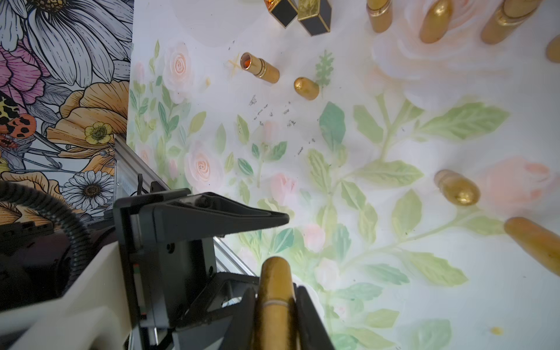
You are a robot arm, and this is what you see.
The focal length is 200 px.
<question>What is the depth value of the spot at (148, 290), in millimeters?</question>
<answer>Approximately 121 millimeters.</answer>
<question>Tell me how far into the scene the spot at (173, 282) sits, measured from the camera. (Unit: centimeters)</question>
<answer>The depth is 12.7 centimeters.</answer>
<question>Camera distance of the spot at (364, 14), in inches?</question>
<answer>It's about 7.9 inches away.</answer>
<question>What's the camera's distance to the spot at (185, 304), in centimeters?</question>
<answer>The spot at (185, 304) sits about 13.7 centimeters away.</answer>
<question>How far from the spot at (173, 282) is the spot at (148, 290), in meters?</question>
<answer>About 0.014 meters, straight-line.</answer>
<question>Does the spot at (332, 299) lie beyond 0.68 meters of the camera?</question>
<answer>No.</answer>
